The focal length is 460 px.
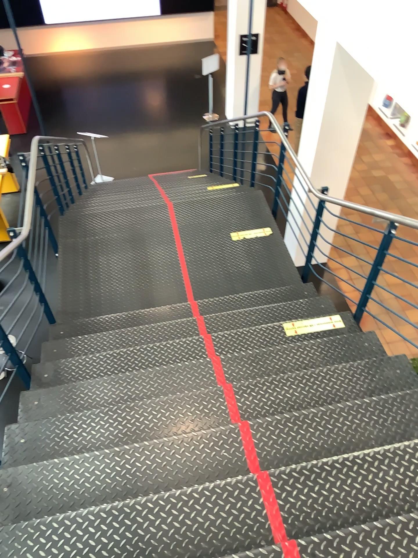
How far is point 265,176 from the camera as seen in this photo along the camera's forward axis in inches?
196

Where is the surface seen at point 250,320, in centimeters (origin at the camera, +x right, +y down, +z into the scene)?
(31, 35, 339)

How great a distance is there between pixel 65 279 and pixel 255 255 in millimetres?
1750

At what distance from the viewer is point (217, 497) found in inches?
69.3

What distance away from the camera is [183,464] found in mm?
1992

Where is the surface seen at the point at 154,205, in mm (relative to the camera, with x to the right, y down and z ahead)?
(-577, -735, 4980)

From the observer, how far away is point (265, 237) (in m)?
4.49

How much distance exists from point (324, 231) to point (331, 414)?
2096 millimetres

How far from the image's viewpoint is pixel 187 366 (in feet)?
9.13

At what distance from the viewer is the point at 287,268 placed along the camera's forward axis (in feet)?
13.7

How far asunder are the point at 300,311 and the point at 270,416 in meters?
1.32

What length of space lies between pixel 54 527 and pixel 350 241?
97.2 inches

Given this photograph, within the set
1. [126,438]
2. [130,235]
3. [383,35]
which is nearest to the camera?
[126,438]

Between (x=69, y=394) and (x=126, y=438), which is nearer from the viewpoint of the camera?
(x=126, y=438)

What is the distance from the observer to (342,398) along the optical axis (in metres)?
2.31

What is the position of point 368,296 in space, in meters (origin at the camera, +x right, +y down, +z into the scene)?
(1.04, 0.15, 3.00)

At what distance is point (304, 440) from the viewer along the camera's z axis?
205 centimetres

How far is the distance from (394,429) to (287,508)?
65 centimetres

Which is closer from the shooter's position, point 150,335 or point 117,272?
point 150,335

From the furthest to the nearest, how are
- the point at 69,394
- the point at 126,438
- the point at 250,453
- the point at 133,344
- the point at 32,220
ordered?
1. the point at 32,220
2. the point at 133,344
3. the point at 69,394
4. the point at 126,438
5. the point at 250,453

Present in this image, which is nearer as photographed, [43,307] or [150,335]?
[150,335]

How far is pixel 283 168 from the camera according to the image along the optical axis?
4.37 metres

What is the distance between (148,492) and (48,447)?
594 millimetres
